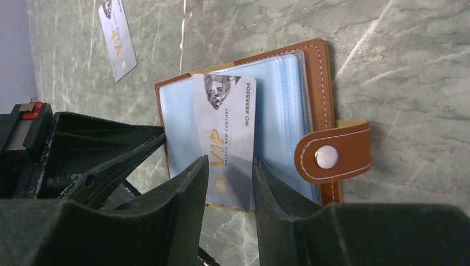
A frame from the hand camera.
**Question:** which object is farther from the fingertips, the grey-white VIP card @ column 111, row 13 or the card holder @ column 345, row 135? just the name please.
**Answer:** The grey-white VIP card.

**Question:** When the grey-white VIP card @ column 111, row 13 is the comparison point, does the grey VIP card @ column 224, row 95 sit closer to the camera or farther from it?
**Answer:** Closer.

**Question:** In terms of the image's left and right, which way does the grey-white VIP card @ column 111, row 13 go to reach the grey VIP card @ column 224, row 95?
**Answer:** Right.

